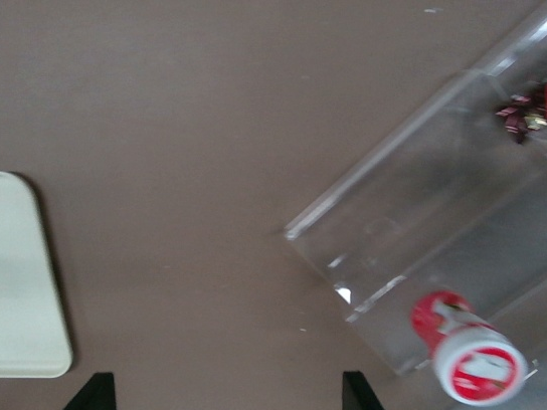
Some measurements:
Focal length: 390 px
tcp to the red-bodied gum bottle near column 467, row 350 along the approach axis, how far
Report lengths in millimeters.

105

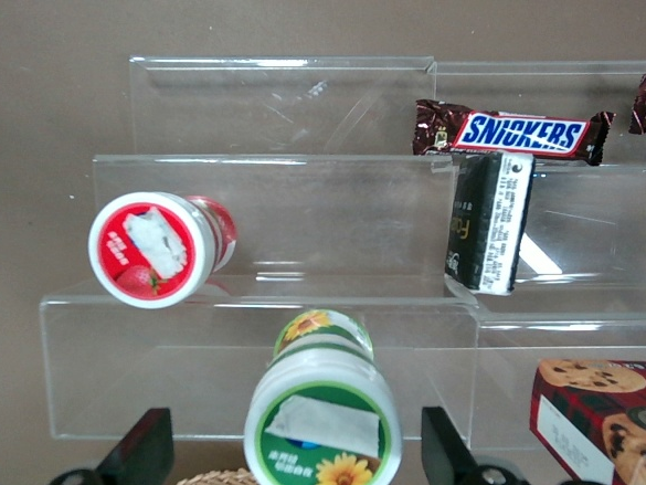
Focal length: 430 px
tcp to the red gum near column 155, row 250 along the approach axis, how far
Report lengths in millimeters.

47

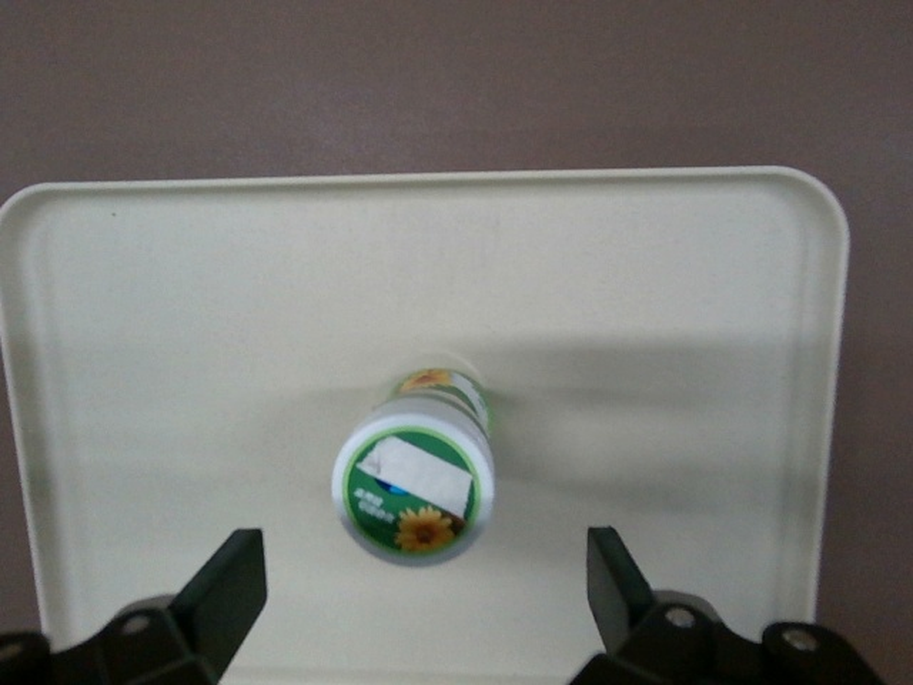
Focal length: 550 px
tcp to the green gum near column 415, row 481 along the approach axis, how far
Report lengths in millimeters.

15

